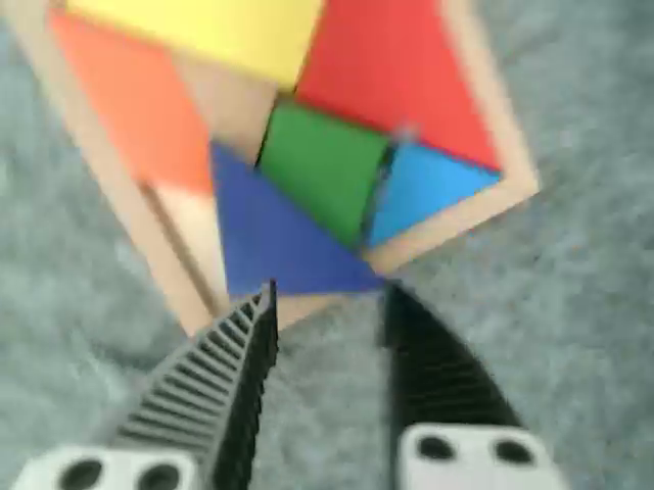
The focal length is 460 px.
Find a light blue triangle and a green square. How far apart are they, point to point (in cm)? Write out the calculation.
Light blue triangle: pixel (427, 181), depth: about 14.2 cm
Green square: pixel (321, 158), depth: about 13.9 cm
Offset across the image: about 3.3 cm
Depth offset = 14.2 - 13.9 = 0.3 cm
Distance = sqrt(offset across the image^2 + depth offset^2) = sqrt(3.3^2 + 0.3^2) = 3.3 cm
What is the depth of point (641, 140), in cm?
15.4
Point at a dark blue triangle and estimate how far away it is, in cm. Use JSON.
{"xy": [271, 240], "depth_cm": 12.7}
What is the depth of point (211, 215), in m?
0.146
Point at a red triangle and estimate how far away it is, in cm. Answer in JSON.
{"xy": [380, 68], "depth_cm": 13.7}
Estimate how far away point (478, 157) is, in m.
0.143
